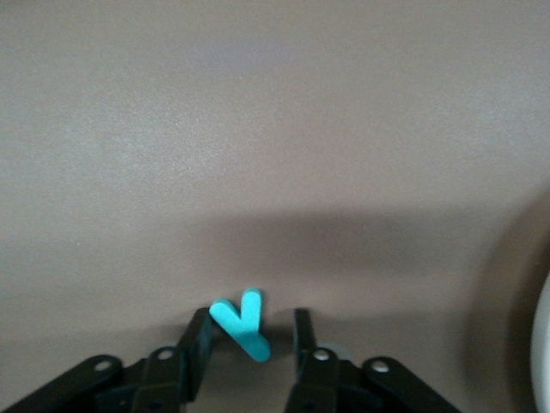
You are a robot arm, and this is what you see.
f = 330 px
depth of the point at (x=501, y=90)
Answer in a sentence. Answer: The camera's distance to the point at (x=501, y=90) comes out to 15.7 centimeters.
Straight-line distance, the point at (x=334, y=357) to the point at (x=479, y=94)? Answer in a sentence. Answer: The point at (x=334, y=357) and the point at (x=479, y=94) are 13.7 centimeters apart.
I need to know which is nearer the camera, the point at (x=405, y=286) or the point at (x=334, y=357). Answer in a sentence. Answer: Looking at the point at (x=405, y=286) and the point at (x=334, y=357), what sits nearer the lens is the point at (x=334, y=357).
Of the point at (x=426, y=390) and the point at (x=479, y=94), which is a longer way from the camera? Answer in a sentence. Answer: Depth comparison of the point at (x=426, y=390) and the point at (x=479, y=94): the farther is the point at (x=479, y=94).
Tell me how far into the scene the point at (x=214, y=111) sits, measured from the camera. Answer in a sentence. Answer: The estimated depth of the point at (x=214, y=111) from the camera is 15.4 centimeters.
Depth to the point at (x=230, y=50), please. Answer in a sentence. Answer: The range from the camera to the point at (x=230, y=50) is 15.3 centimeters.
